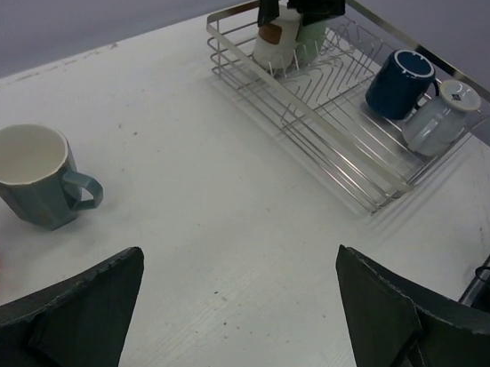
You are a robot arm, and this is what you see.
Question: Where should a highlight box go to cover the rack at <353, 149>, left or right?
Answer: right

Question: If the image were flipped only top to bottom, which side of the dark blue cup at <406, 74> would the grey cup at <25, 161> be on, right or left?
Answer: left

Question: Would a person facing the camera need to reach to their left to get the dark blue cup at <406, 74>?
Answer: yes

Question: Hit the rack at <353, 149> sideways toward the nearest side edge of the frame. Which way is that, right or left?
Answer: right

